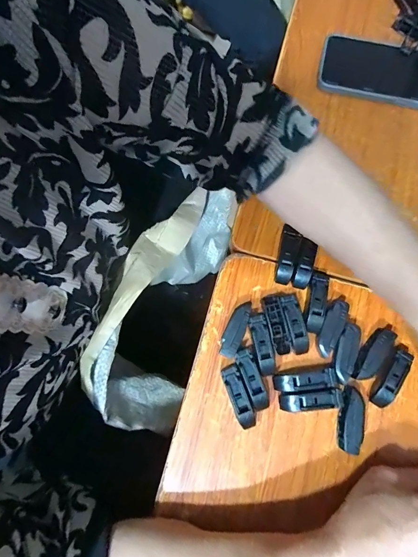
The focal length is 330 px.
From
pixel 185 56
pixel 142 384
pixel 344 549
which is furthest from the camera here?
pixel 142 384

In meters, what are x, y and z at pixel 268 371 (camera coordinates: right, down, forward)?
(0.054, 0.085, 0.301)

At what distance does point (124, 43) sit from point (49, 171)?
10.1 centimetres

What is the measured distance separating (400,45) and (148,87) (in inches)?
14.73

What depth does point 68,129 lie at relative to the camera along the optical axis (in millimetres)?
205

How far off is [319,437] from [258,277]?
0.516 feet

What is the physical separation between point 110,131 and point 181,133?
0.161 feet

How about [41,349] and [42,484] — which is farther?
[42,484]

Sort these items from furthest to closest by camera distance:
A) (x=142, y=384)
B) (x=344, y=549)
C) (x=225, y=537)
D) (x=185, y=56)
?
(x=142, y=384)
(x=225, y=537)
(x=344, y=549)
(x=185, y=56)

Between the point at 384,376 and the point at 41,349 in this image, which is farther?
the point at 384,376

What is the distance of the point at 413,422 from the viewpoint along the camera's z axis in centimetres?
30.6

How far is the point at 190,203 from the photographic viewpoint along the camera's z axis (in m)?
0.427

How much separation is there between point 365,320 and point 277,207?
14.8 cm

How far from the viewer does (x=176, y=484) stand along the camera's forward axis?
28.9 cm

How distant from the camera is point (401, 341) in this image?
321mm

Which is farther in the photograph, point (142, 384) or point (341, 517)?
point (142, 384)

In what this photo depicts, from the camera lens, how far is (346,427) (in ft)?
0.957

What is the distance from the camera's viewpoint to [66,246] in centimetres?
26.4

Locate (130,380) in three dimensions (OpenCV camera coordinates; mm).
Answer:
(-96, 126, 408)

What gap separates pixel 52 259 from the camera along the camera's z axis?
0.814ft

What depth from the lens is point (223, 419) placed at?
30.5 cm

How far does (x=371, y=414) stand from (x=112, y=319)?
0.875ft

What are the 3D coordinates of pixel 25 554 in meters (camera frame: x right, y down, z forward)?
(-0.123, 0.185, 0.223)
